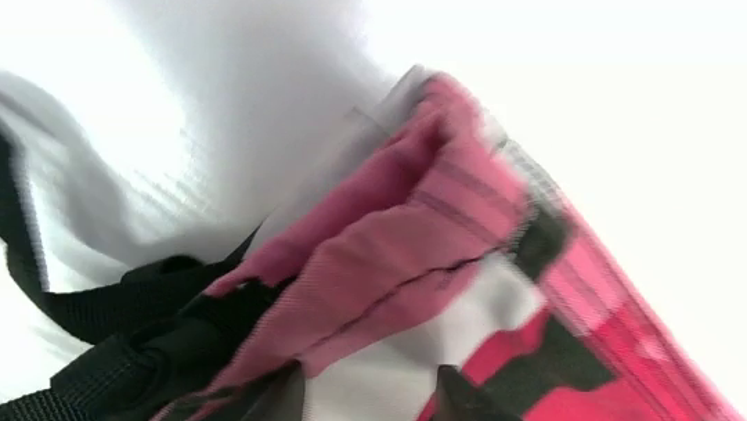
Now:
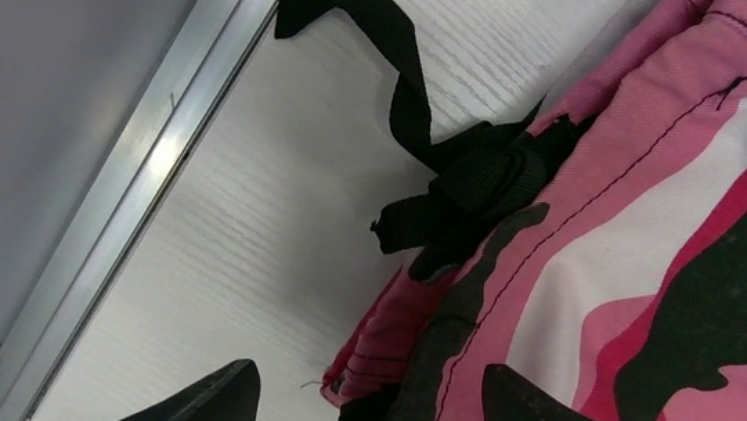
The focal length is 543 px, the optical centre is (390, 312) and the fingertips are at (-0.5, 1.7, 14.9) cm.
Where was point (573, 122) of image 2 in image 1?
[267, 285]
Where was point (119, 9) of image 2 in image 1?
out of view
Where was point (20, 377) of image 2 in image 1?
out of view
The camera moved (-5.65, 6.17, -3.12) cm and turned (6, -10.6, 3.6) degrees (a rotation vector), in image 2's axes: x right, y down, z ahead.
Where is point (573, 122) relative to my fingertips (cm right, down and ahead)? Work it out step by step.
Same point in image 1: (267, 285)
Lens distortion: small
Without the rotation = (267, 285) rotated by (-6, 10.6, -3.6) degrees = (370, 346)
Shift in y = 346 - 122 = 224 px
Pixels from centre = 346 - 312 = 34 px
Depth = (focal length * move down - pixels from centre * move ahead) / shift = (543 * 6.17 - 34 * (-3.12)) / 224 = (3350.31 - (-106.08)) / 224 = 3456.39 / 224 = 15.4 cm
Right of the camera = (x - centre x) * depth / focal length = (573 - 390) * 15.4 / 543 = 5.2 cm
Down from the camera = (y - centre y) * depth / focal length = (122 - 312) * 15.4 / 543 = -5.4 cm
From the fingertips = (right, down, depth) - fingertips = (5.2, -5.4, 15.4) - (-0.5, 1.7, 14.9) = (5.7, -7.1, 0.5) cm
If I closed now, would that point be between the fingertips? no
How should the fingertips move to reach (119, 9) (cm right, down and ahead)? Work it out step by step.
Same point in image 1: out of view, so can't triangulate
Estimated depth: about 15.3 cm
Right of the camera: about -7.7 cm
Down from the camera: about -8.7 cm
From the fingertips = (right, down, depth) - fingertips = (-7.7, -8.7, 15.3) - (-0.5, 1.7, 14.9) = (-7.2, -10.4, 0.4) cm
If I closed now, would that point be between the fingertips? no
